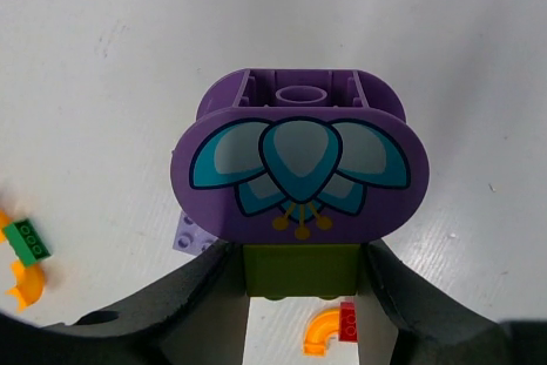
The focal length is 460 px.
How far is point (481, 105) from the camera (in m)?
0.298
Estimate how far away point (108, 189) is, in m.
0.318
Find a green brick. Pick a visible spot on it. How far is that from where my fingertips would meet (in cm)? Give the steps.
Where the fingertips would meet: at (304, 232), depth ~ 14.9 cm
Green brick: at (22, 236), depth ~ 31.3 cm
Forward = object depth - fingertip depth = 31.3 - 14.9 = 16.4 cm
Right of the fingertips ~ -20.0 cm
Down from the fingertips ~ 2.3 cm
Distance = sqrt(forward**2 + right**2 + down**2) = sqrt(16.4**2 + (-20.0)**2 + 2.3**2) = 26.0 cm
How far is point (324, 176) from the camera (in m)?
0.112
